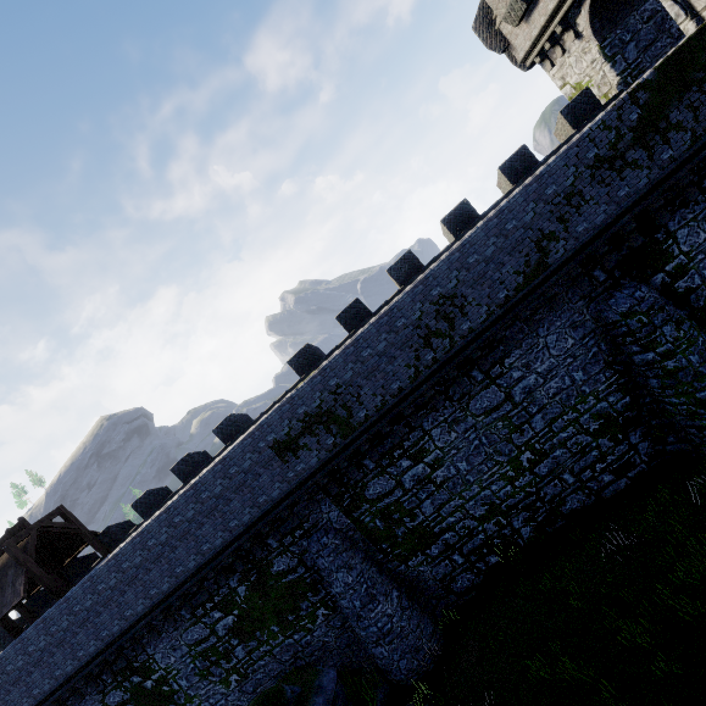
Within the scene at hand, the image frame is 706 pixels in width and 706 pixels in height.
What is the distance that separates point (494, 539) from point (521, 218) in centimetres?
1126

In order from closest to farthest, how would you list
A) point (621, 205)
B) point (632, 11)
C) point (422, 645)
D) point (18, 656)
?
point (621, 205) → point (422, 645) → point (632, 11) → point (18, 656)

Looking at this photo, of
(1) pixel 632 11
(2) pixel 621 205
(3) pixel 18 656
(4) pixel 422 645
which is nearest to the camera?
(2) pixel 621 205

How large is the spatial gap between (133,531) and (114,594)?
4343 mm

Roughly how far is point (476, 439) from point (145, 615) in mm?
14606

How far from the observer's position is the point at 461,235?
52.9 feet

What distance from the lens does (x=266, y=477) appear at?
1396 cm

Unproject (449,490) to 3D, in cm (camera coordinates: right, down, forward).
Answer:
(352, 503, 1417)

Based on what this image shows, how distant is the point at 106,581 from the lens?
1504cm

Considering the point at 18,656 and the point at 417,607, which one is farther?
the point at 18,656

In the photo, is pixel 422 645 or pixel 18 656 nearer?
pixel 422 645

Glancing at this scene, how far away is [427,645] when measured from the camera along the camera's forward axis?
1354cm

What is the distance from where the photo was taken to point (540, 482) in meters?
13.9

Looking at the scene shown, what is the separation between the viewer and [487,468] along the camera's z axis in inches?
549

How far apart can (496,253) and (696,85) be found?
7005mm

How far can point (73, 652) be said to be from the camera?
51.4 ft

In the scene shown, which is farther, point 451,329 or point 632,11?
point 632,11

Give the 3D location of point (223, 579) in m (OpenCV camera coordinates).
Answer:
(-5.05, 8.88, 15.09)

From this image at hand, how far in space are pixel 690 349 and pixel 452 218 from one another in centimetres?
927

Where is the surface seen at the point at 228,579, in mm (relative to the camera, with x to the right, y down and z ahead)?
(-4903, 8962, 15225)

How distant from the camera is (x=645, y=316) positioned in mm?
11976

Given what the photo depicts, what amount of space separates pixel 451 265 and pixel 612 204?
16.5 ft

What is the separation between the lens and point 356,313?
56.2 feet
